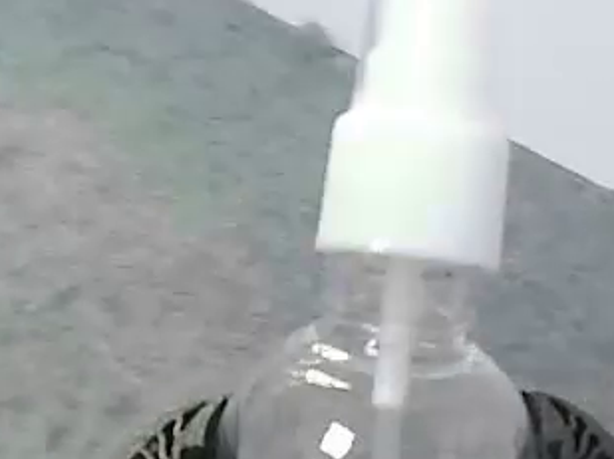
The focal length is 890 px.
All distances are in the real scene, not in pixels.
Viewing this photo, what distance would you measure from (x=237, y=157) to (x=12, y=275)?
14.5 cm

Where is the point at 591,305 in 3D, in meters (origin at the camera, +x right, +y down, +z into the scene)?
(0.158, 0.042, 0.484)

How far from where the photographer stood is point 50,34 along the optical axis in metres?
0.59

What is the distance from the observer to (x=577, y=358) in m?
0.45

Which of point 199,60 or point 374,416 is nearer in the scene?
point 374,416

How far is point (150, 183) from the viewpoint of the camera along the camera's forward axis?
0.49 m

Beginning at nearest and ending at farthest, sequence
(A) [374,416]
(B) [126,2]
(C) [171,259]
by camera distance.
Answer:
(A) [374,416] → (C) [171,259] → (B) [126,2]

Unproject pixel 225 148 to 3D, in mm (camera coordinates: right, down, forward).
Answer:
(-46, -47, 525)

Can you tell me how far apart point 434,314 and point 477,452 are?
0.02 metres

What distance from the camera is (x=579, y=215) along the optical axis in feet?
1.79

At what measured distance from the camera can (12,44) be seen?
1.891 feet

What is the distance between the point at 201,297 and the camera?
43.0 cm

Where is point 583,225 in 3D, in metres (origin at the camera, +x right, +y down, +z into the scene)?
(0.170, -0.003, 0.539)

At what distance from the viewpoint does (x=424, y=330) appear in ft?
0.37

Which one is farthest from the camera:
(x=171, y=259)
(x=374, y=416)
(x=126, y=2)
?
(x=126, y=2)

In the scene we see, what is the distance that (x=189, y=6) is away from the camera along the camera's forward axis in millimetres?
638

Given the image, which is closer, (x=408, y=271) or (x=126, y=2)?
(x=408, y=271)

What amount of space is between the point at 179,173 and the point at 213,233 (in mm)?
52

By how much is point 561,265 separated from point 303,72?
8.44 inches

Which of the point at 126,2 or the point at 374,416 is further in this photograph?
the point at 126,2

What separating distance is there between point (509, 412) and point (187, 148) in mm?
421

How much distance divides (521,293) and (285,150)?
16.0 centimetres

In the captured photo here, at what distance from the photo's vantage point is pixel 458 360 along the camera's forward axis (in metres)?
0.11
